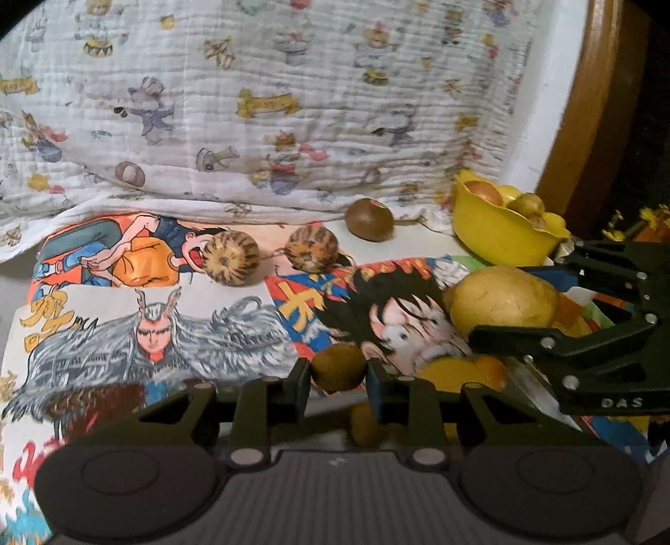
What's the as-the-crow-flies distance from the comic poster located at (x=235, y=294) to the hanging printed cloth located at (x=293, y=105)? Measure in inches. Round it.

They're about 8 inches apart.

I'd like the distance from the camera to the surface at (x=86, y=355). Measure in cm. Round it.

Its depth is about 17 centimetres.

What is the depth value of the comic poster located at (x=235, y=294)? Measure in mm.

272 millimetres, roughly.

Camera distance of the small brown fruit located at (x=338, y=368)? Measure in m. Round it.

Its depth is about 0.15 metres.

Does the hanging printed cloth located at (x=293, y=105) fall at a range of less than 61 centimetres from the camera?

yep

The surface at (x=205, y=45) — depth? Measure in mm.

Roughly 208 millimetres from the viewpoint.

